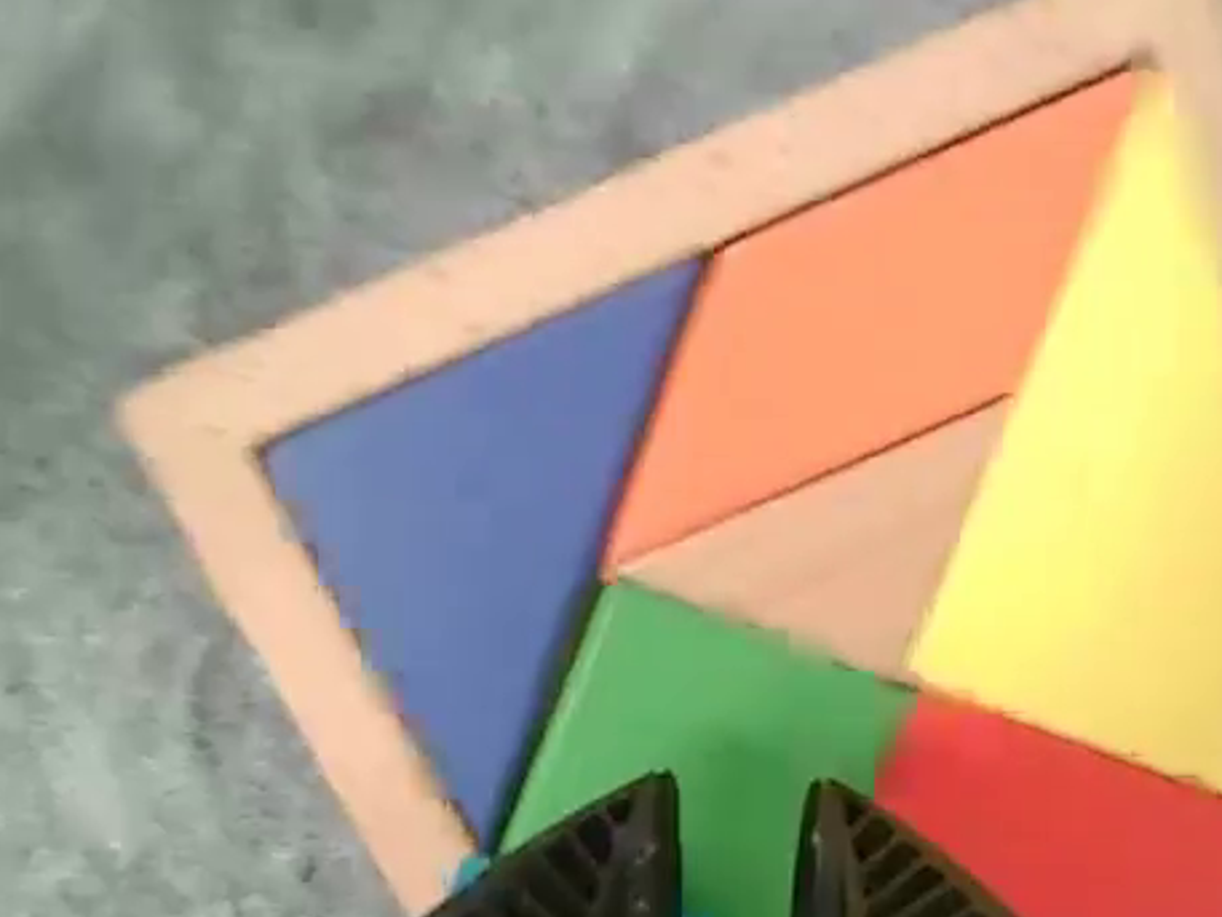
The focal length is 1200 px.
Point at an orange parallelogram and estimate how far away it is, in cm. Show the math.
Pixel: (881, 308)
Edge pixels: (821, 204), (921, 432)
Size in the image = sqrt((921 - 821)^2 + (432 - 204)^2) = 249 px
True size ≈ 2.7 cm
Depth = focal length * true size / size in the image = 1200 * 2.7 / 249 = 13.0 cm
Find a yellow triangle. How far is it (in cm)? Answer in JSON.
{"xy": [1148, 522], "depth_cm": 13.9}
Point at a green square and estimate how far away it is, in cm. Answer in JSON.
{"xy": [707, 696], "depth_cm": 13.6}
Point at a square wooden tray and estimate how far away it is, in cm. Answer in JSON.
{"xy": [693, 223], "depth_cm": 12.8}
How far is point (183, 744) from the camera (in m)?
0.140
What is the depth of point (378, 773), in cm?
13.5
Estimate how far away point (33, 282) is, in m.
0.129
